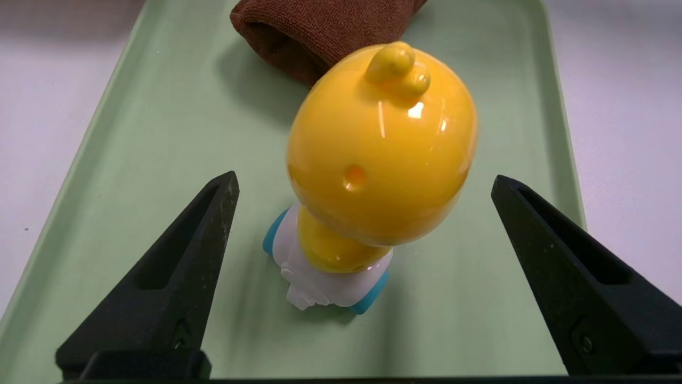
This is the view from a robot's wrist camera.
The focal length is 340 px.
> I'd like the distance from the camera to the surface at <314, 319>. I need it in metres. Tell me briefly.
Around 0.164 m.
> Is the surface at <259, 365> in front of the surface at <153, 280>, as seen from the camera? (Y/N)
N
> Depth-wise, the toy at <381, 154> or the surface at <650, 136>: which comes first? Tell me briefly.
the toy at <381, 154>
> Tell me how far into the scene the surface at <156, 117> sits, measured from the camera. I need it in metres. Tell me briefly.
Maybe 0.196 m.
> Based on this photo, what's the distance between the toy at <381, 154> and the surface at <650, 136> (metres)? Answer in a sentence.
It comes to 0.251 m.
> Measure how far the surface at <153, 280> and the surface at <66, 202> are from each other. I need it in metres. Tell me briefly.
0.132 m or so.
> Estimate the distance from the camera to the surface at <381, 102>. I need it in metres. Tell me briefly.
Depth: 0.073 m.
